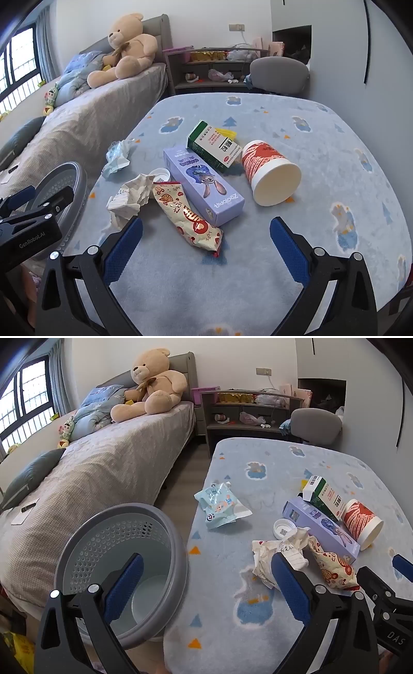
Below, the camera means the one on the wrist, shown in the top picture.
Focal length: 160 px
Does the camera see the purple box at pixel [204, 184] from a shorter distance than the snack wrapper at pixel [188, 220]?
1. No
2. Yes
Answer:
1
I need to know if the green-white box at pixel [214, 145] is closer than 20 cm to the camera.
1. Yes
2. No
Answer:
2
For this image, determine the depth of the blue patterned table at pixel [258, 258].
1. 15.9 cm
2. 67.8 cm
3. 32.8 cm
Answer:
1
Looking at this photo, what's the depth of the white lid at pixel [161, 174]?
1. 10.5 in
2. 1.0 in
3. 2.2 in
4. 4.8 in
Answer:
1
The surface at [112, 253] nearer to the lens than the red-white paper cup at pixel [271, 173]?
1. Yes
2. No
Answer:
1
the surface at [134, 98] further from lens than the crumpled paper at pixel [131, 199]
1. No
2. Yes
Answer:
2
